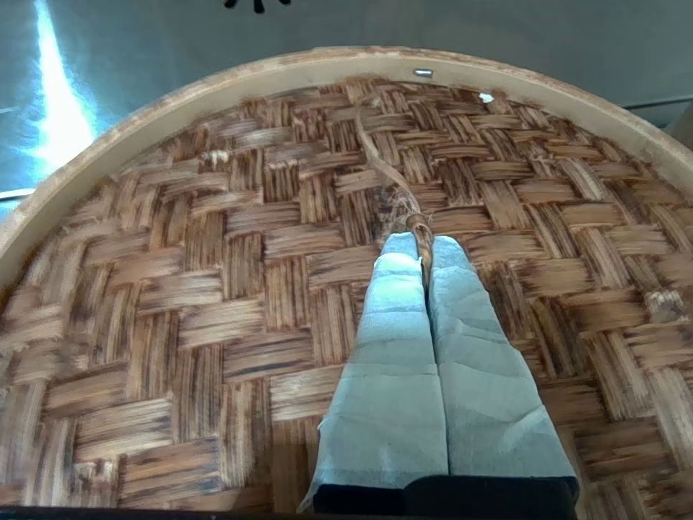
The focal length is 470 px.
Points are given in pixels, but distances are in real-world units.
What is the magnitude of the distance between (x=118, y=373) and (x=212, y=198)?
7.2 centimetres

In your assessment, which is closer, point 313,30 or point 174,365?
point 174,365

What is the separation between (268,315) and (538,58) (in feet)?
1.250

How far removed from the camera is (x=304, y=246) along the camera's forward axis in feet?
0.550

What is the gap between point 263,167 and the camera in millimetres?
193

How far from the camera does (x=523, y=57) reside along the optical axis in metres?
0.407

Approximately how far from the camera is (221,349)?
14.2cm

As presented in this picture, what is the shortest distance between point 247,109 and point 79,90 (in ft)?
0.682

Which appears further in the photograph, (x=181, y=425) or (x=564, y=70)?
(x=564, y=70)

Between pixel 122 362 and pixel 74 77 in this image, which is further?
pixel 74 77

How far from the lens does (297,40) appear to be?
0.380 metres

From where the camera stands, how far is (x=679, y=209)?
6.59 inches

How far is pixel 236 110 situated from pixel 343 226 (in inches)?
3.28

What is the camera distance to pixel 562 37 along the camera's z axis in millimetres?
422

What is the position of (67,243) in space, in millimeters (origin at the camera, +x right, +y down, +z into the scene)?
(-98, -6, 171)

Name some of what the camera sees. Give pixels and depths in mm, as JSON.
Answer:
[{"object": "lid", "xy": [206, 289], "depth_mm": 156}]

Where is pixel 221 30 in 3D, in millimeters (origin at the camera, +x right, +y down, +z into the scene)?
(-98, -181, 378)

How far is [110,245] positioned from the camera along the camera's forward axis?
0.170 m
